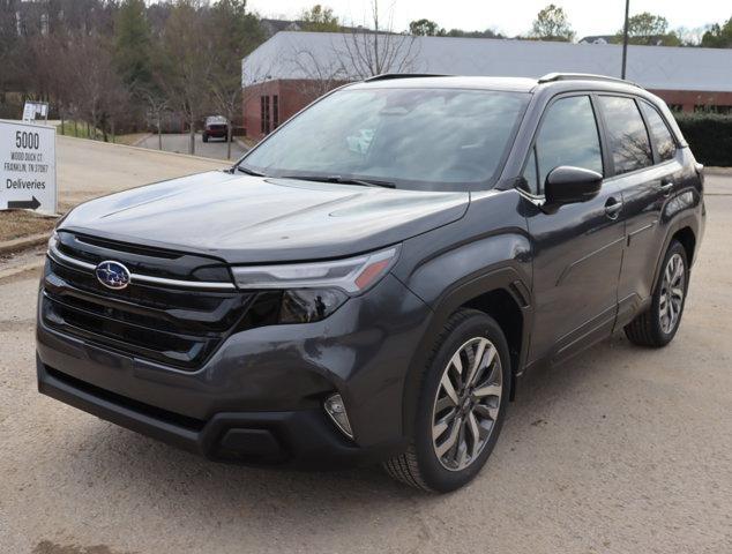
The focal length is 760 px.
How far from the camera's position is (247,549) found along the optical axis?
289cm

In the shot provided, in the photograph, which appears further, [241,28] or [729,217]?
[241,28]

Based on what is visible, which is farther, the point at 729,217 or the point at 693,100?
the point at 693,100

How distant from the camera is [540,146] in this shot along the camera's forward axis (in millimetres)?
3873

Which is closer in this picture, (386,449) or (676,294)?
(386,449)

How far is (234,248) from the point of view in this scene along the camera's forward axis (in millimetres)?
2734

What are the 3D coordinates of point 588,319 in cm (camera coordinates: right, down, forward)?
(121, 23, 416)

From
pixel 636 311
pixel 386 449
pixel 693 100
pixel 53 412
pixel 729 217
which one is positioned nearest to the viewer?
pixel 386 449

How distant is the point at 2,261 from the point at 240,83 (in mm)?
41891

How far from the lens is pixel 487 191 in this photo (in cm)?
349

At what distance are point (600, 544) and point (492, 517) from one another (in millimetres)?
436

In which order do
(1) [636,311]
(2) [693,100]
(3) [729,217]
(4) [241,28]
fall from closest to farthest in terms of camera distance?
(1) [636,311] < (3) [729,217] < (2) [693,100] < (4) [241,28]

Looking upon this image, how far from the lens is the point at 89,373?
120 inches

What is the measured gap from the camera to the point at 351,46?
31.6 metres

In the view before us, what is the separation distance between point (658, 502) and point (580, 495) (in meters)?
0.33

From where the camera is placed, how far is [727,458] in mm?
3789

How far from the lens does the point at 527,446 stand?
152 inches

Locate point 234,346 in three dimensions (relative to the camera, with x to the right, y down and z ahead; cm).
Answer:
(-46, 25, 269)

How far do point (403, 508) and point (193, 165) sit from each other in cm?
1860

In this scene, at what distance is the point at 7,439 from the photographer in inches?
148

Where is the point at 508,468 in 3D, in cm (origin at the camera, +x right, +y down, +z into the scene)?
(68, 91, 362)

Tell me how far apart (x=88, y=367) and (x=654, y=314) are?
3754 mm

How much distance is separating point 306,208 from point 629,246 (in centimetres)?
218
